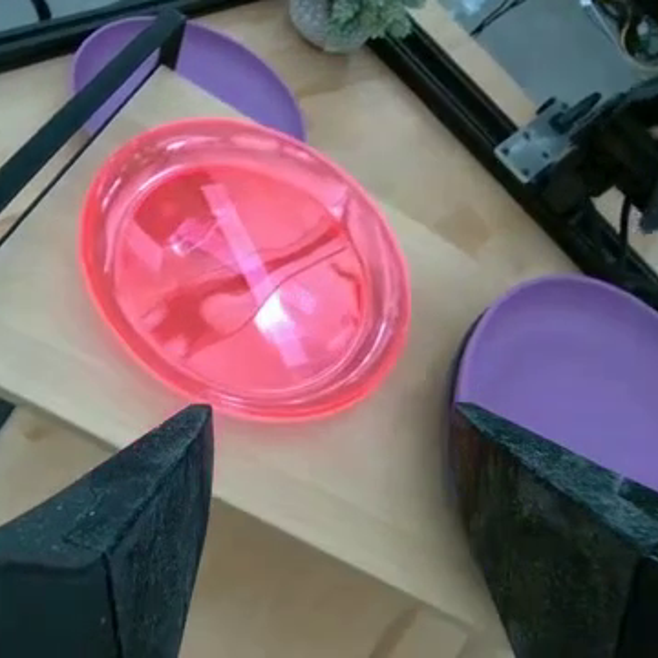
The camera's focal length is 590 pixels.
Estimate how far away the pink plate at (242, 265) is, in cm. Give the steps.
Actual size ≈ 15.8 cm
Edge pixels: (101, 167), (386, 374)
Size in the image = √((386 - 101)² + (374 - 167)²) = 352 px
Depth = focal length × actual size / size in the image = 590 × 15.8 / 352 = 26.5 cm
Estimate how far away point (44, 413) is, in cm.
22.6
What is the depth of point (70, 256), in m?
0.251
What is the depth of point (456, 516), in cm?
26.8
